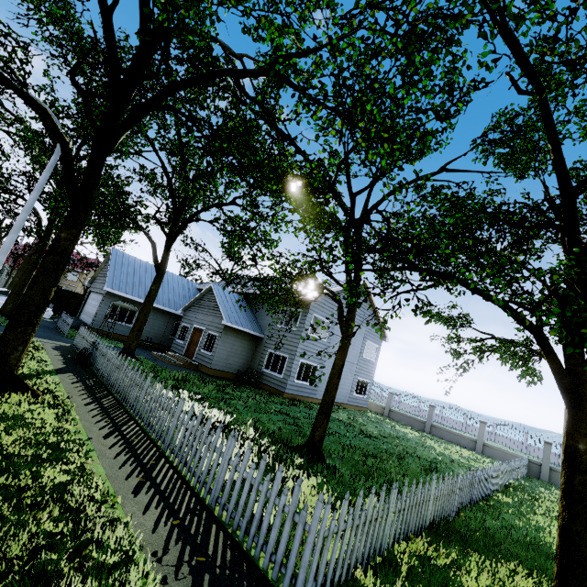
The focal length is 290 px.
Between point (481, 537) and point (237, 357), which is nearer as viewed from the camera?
point (481, 537)

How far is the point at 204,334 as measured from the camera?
19.9 m

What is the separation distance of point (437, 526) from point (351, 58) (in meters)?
9.46

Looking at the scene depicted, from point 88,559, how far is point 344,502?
9.76ft

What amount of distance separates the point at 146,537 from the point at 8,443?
120 inches

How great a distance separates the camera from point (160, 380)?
39.3 ft

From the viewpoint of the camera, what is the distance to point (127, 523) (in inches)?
151

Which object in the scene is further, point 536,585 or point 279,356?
point 279,356

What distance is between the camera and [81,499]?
399 cm

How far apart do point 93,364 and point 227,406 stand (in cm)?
555

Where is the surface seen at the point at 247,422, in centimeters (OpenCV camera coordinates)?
(-147, 410, 934)

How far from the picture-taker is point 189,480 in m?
5.36

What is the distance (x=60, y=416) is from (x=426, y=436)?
2136cm

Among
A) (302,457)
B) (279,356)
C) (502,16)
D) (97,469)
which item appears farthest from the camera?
(279,356)

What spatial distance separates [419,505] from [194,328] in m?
18.1

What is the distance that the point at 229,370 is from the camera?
62.6 feet

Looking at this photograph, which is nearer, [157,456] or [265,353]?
[157,456]

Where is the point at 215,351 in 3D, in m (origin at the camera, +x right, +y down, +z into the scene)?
(-4.83, 3.63, 18.30)

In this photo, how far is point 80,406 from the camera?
7172mm

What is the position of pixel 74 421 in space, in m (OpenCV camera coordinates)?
(-4.70, 2.75, 6.30)

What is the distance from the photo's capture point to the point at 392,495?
15.9 feet

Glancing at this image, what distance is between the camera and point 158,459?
18.9ft

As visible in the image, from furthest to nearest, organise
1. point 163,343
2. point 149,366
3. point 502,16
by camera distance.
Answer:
1. point 163,343
2. point 149,366
3. point 502,16
